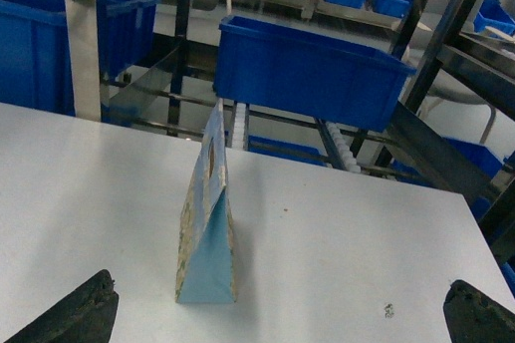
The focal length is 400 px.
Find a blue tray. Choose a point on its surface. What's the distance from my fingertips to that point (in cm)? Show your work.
Where the fingertips would meet: at (282, 287), depth ≈ 10.1 cm
Blue tray: at (336, 79), depth ≈ 94.0 cm
Ahead = object depth - fingertip depth = 94.0 - 10.1 = 83.9 cm
Right of the fingertips ≈ 20.0 cm
Down from the fingertips ≈ -29.8 cm
Straight-line distance = √(ahead² + right² + down²) = √(83.9² + 20.0² + (-29.8)²) = 91.3 cm
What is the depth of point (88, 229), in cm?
42.8
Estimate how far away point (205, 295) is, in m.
0.378
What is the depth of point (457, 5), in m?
1.030
